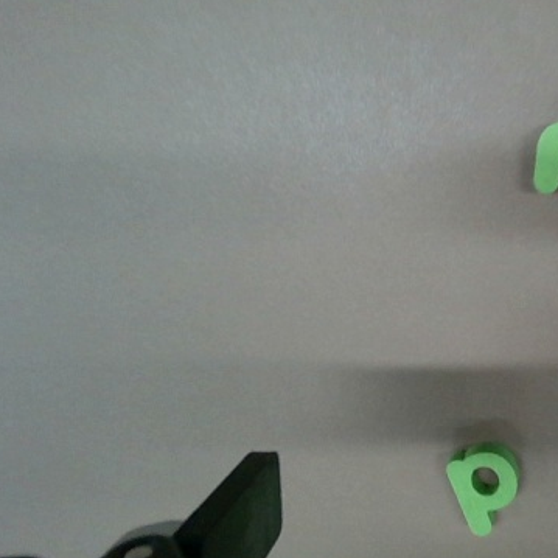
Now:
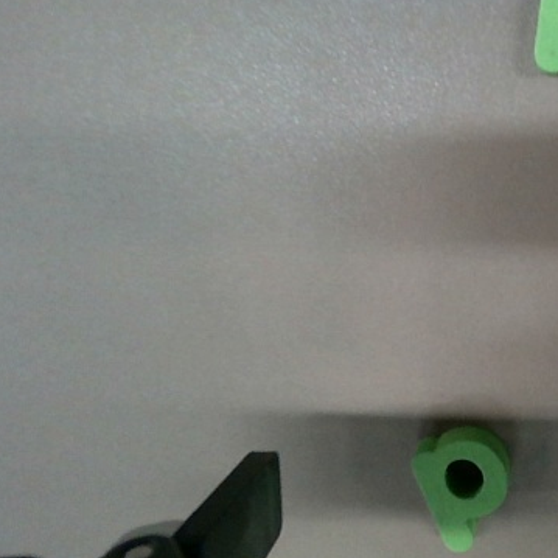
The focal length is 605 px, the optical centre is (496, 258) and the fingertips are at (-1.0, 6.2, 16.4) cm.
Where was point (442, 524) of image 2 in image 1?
[468, 514]
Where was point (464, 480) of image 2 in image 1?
[486, 482]
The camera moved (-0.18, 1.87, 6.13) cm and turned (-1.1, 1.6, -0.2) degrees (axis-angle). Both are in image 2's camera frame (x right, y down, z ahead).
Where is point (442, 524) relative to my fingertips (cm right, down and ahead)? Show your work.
Same point in image 1: (468, 514)
Lens distortion: small
With the camera's turn undone = (468, 514) rotated by (1.1, -1.6, 0.2) degrees = (450, 501)
Parallax in y = 501 − 524 = -23 px
Pixels from centre = 501 − 258 = 243 px
Depth = (focal length × move down − pixels from centre × move ahead) / parallax = (605 × 1.87 − 243 × 6.13) / (-23) = (1131.35 − 1489.59) / (-23) = -358.24 / (-23) = 15.6 cm
Right of the camera = (x − centre x) × depth / focal length = (442 − 496) × 15.6 / 605 = -1.4 cm
Down from the camera = (y − centre y) × depth / focal length = (524 − 258) × 15.6 / 605 = 6.9 cm
From the fingertips = (right, down, depth) − fingertips = (-1.4, 6.9, 15.6) − (-1.0, 6.2, 16.4) = (-0.4, 0.7, -0.8) cm
Would the fingertips close on that exact spot? yes
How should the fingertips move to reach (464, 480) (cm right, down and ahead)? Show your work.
Same point in image 1: (486, 482)
Lens distortion: small, but the parallax is too slight for a reliable depth
Estimated depth ≈ 16.8 cm
Right of the camera = (x − centre x) × depth / focal length = (464 − 496) × 16.8 / 605 = -0.9 cm
Down from the camera = (y − centre y) × depth / focal length = (480 − 258) × 16.8 / 605 = 6.2 cm
From the fingertips = (right, down, depth) − fingertips = (-0.9, 6.2, 16.8) − (-1.0, 6.2, 16.4) = (0.1, 0.0, 0.4) cm
Would the fingertips close on that exact spot? yes
